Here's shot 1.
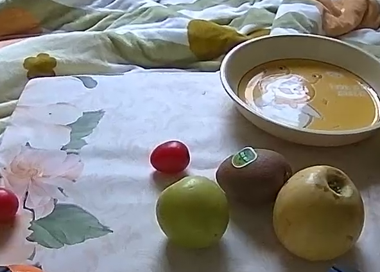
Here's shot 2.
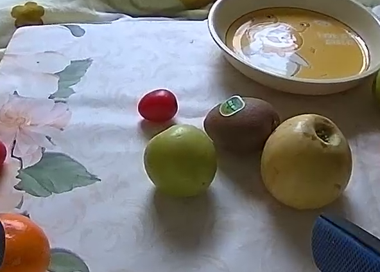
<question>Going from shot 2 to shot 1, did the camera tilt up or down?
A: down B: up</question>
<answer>B</answer>
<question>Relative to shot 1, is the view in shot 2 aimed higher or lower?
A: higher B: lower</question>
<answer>B</answer>
